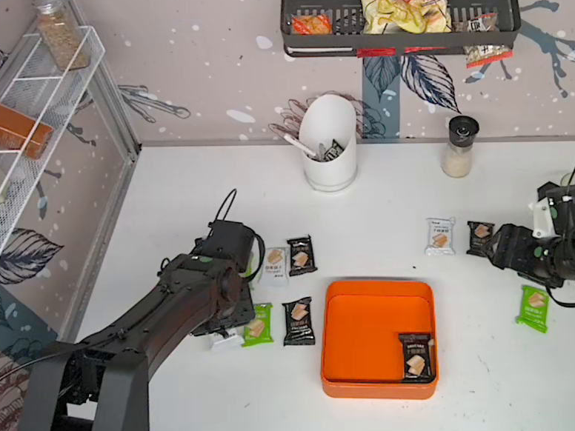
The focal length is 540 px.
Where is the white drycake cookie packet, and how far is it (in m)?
(441, 229), 1.054 m
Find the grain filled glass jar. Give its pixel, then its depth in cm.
(70, 52), 86.3 cm
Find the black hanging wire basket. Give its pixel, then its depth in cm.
(320, 16), 91.8 cm
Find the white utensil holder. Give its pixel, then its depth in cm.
(328, 124), 108.6 cm
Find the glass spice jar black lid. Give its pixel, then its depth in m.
(458, 158), 1.134 m
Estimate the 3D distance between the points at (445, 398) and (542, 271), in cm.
27.3
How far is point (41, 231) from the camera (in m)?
0.951
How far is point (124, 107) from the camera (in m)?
1.197
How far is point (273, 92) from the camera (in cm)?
119.2
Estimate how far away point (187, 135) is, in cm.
125.8
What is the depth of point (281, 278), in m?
0.995
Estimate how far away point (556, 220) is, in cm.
69.7
